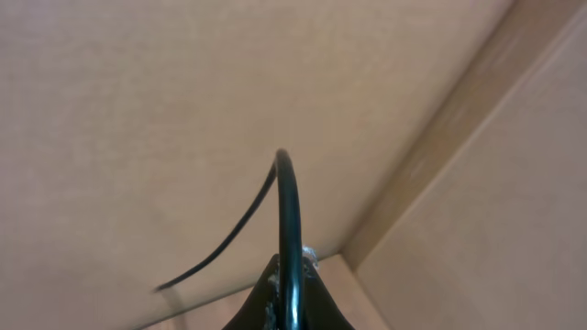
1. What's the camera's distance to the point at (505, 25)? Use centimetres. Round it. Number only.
40
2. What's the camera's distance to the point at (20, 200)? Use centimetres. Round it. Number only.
26
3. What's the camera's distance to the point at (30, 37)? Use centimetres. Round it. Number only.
19
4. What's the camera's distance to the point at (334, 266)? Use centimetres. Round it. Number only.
69
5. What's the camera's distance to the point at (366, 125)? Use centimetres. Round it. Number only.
43
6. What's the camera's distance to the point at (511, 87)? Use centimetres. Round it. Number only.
40
